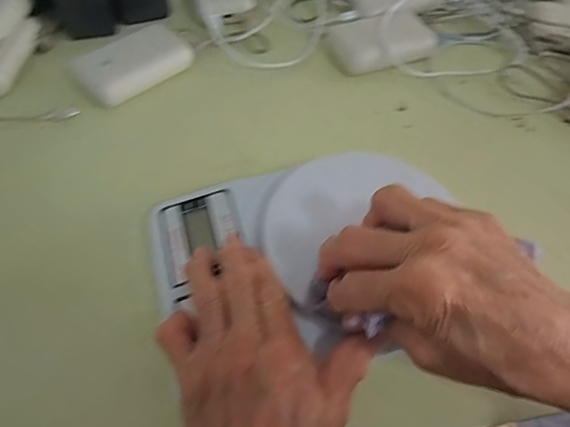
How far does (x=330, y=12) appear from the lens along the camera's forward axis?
1.677ft

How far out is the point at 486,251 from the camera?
0.221 meters

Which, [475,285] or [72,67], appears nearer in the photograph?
[475,285]

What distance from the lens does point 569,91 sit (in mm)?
448

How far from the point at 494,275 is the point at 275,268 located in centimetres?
13.7

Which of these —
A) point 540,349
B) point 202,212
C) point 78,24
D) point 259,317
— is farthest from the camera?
point 78,24

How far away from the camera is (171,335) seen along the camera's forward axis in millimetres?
271

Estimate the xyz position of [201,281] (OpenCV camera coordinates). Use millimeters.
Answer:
(-54, 43, 288)

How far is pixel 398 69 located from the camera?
45.6cm

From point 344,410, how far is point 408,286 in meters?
0.090

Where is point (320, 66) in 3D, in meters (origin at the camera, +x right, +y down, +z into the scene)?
(0.036, -0.150, 0.461)

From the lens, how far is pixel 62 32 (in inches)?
18.77

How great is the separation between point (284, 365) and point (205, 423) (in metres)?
0.054

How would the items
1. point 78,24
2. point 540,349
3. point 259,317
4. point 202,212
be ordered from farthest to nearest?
1. point 78,24
2. point 202,212
3. point 259,317
4. point 540,349

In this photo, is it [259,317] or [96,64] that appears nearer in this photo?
[259,317]

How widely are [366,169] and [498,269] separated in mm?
143

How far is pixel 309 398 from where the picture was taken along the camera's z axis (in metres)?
0.241

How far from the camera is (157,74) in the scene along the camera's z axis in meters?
0.440

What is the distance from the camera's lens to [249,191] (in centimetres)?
34.4

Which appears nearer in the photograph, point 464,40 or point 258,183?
point 258,183

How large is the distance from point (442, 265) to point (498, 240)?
0.045 m

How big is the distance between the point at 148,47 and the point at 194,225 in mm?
209

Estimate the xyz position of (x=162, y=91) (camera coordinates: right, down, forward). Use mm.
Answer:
(-120, -120, 443)
